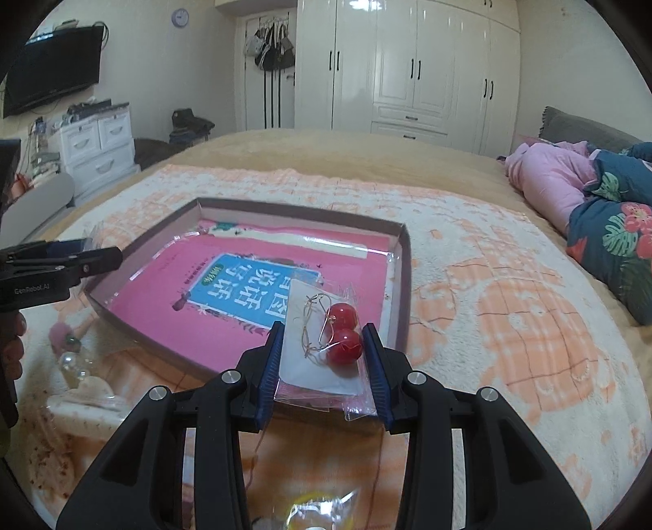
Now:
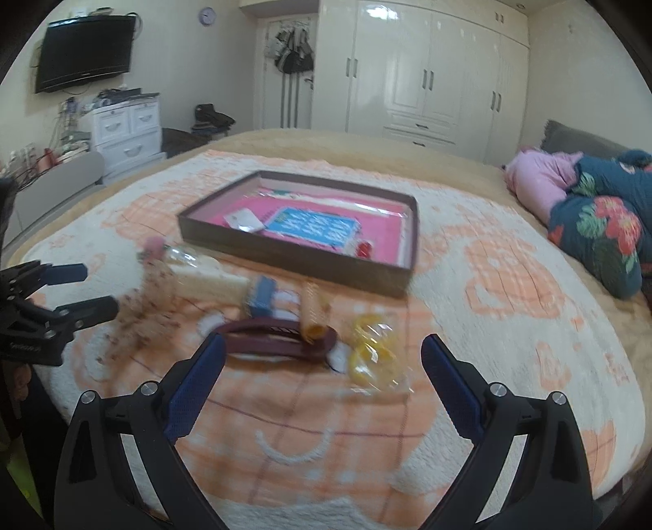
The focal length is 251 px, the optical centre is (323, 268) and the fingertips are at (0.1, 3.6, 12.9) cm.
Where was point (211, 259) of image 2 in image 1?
[99, 378]
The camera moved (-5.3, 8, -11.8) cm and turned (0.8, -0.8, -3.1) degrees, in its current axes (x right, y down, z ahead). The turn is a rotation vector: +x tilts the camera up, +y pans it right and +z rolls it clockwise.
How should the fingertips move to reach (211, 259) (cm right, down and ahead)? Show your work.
Match in image 1: (99, 378)
Lens distortion: too large to triangulate
Depth by eye ≈ 23.2 cm
Right of the camera ≈ -11.2 cm
Down from the camera ≈ -0.8 cm
Offset = (right, down, depth) − fingertips = (-11.2, -0.8, 23.2) − (0.1, 3.6, 12.9) = (-11.3, -4.4, 10.3) cm
Would closing now pinch that exact spot? no
